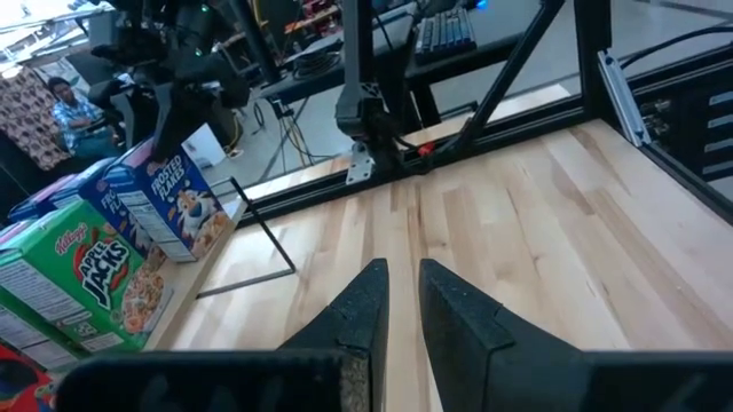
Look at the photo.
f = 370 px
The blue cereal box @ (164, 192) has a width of 8.7 centimetres.
